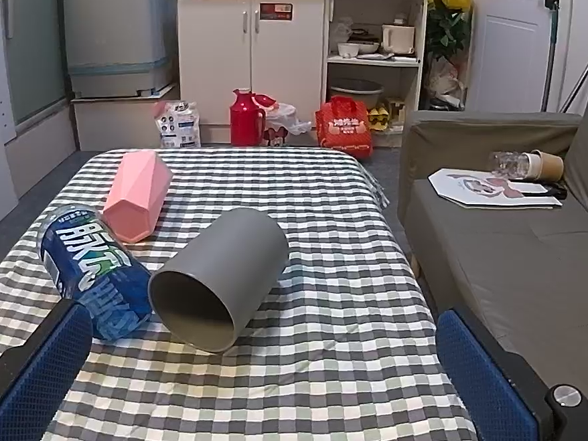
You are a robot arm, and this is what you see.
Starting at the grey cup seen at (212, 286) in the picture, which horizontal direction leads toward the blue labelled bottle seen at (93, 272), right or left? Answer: Left
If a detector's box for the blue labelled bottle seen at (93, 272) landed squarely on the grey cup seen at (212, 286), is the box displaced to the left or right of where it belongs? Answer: Right
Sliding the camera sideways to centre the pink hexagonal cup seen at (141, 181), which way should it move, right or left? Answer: Left
